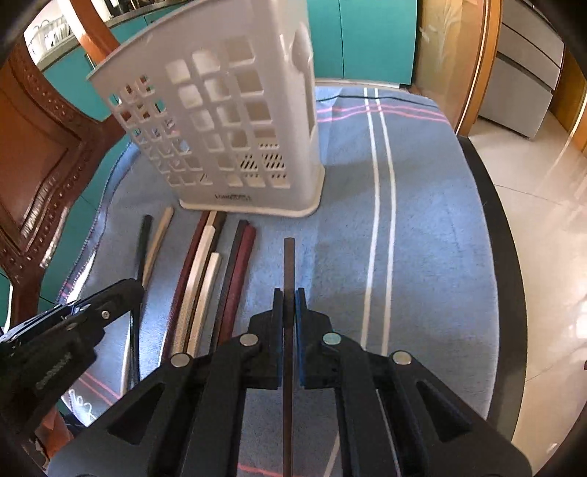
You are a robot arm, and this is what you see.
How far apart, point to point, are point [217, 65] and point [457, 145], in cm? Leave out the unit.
22.3

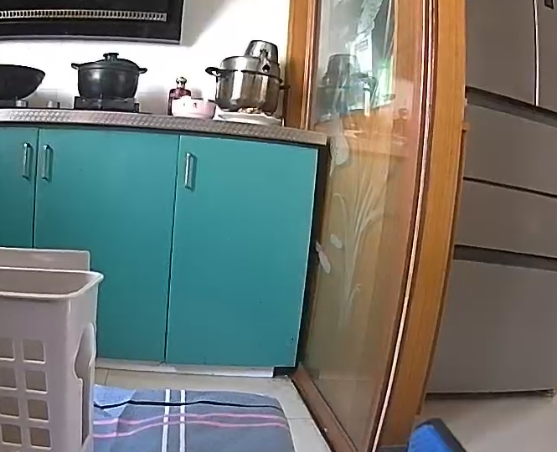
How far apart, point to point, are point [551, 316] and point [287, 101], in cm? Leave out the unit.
124.2

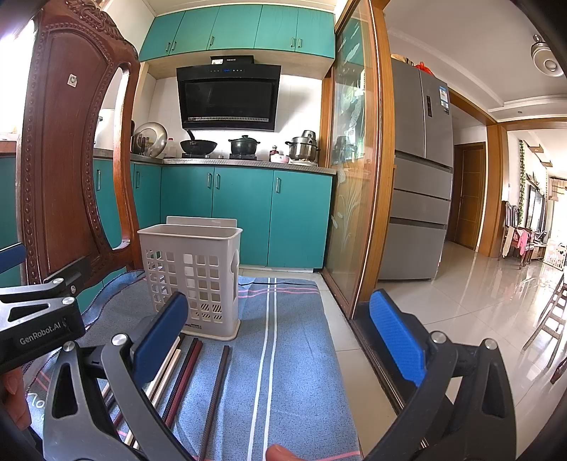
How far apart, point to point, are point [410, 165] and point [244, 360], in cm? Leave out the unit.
159.3

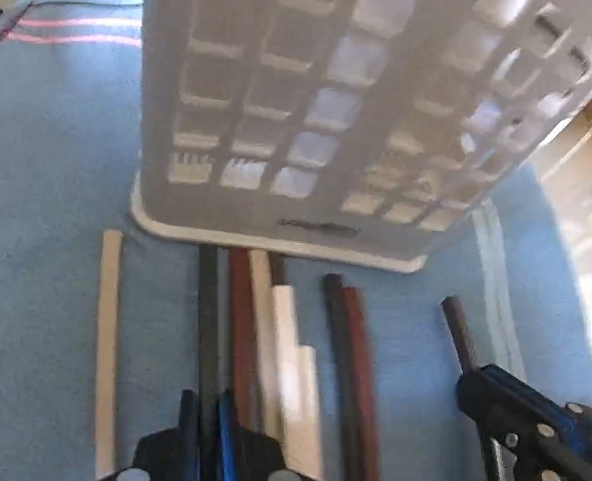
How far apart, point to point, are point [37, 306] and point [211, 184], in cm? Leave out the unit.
7.5

